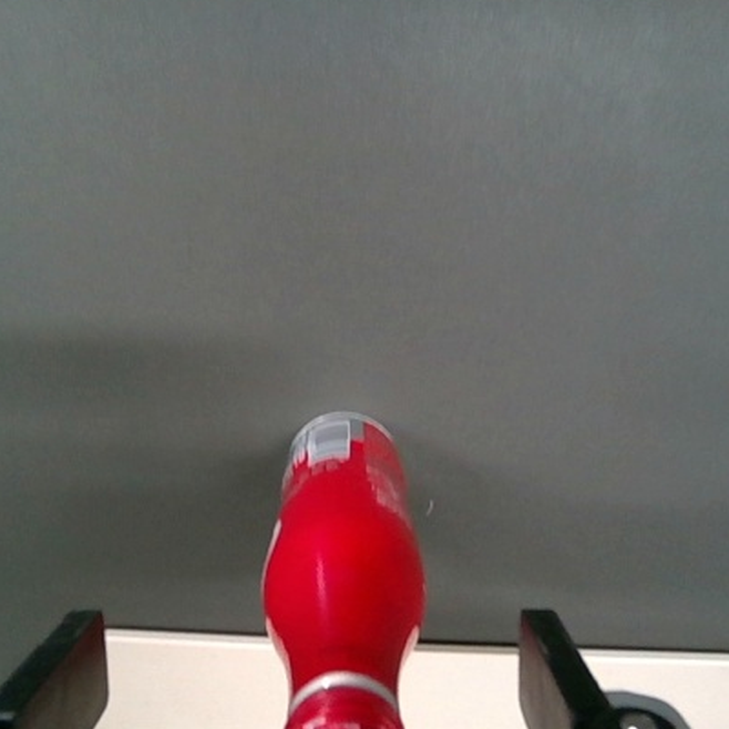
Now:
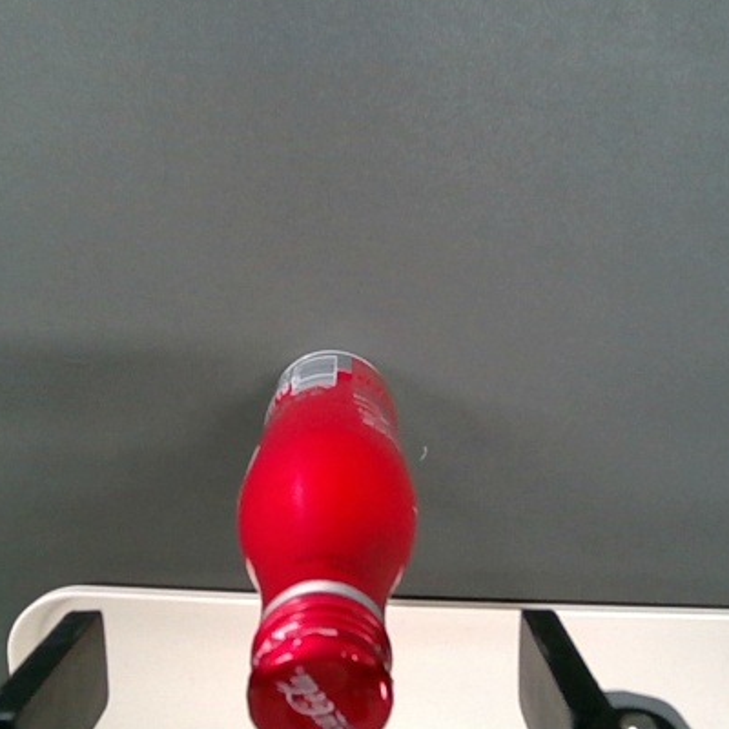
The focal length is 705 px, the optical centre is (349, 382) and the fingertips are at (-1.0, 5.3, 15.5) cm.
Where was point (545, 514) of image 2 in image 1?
[544, 563]
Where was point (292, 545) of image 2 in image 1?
[316, 635]
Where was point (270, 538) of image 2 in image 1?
[295, 625]
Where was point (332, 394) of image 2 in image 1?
[346, 468]
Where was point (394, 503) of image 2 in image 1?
[406, 587]
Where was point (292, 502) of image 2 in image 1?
[314, 589]
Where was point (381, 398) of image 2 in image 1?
[391, 465]
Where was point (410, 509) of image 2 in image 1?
[421, 588]
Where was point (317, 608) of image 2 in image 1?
[342, 702]
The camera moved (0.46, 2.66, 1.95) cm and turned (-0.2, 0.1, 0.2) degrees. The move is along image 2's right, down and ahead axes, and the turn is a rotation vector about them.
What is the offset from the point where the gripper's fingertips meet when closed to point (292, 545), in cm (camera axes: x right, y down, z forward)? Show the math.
Match in image 1: (316, 635)
Lens distortion: small
Without the rotation = (316, 635) rotated by (0.2, -0.1, -0.2) degrees = (316, 632)
Shift in y = 632 − 545 = 87 px
Pixels from centre = 632 − 382 = 250 px
Depth = (focal length × move down − pixels from centre × move ahead) ÷ shift = (705 × 2.66 − 250 × 1.95) ÷ 87 = (1875.3 − 487.5) ÷ 87 = 1387.8 ÷ 87 = 16.0 cm
Right of the camera = (x − centre x) × depth ÷ focal length = (292 − 349) × 16.0 ÷ 705 = -1.3 cm
Down from the camera = (y − centre y) × depth ÷ focal length = (545 − 382) × 16.0 ÷ 705 = 3.7 cm
From the fingertips = (right, down, depth) − fingertips = (-1.3, 3.7, 16.0) − (-1.0, 5.3, 15.5) = (-0.3, -1.6, 0.5) cm
Between the fingers? maybe
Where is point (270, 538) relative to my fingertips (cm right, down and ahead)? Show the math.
Match in image 1: (295, 625)
Lens distortion: small
Without the rotation = (295, 625) rotated by (0.2, -0.1, -0.2) degrees = (295, 622)
Shift in y = 622 − 538 = 84 px
Pixels from centre = 622 − 382 = 240 px
Depth = (focal length × move down − pixels from centre × move ahead) ÷ shift = (705 × 2.66 − 240 × 1.95) ÷ 84 = (1875.3 − 468) ÷ 84 = 1407.3 ÷ 84 = 16.8 cm
Right of the camera = (x − centre x) × depth ÷ focal length = (270 − 349) × 16.8 ÷ 705 = -1.9 cm
Down from the camera = (y − centre y) × depth ÷ focal length = (538 − 382) × 16.8 ÷ 705 = 3.7 cm
From the fingertips = (right, down, depth) − fingertips = (-1.9, 3.7, 16.8) − (-1.0, 5.3, 15.5) = (-0.9, -1.6, 1.3) cm
Between the fingers? maybe
